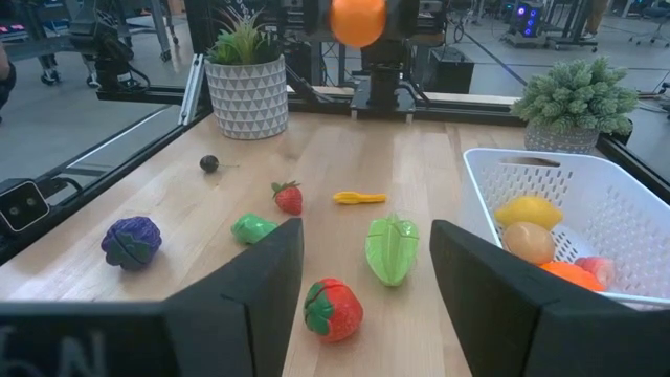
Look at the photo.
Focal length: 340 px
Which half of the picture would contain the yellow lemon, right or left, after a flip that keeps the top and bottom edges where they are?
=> left
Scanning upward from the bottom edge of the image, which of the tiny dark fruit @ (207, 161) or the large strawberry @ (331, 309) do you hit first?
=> the large strawberry
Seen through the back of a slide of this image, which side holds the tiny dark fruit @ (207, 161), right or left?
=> right
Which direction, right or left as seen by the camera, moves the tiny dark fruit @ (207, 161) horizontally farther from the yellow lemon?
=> left
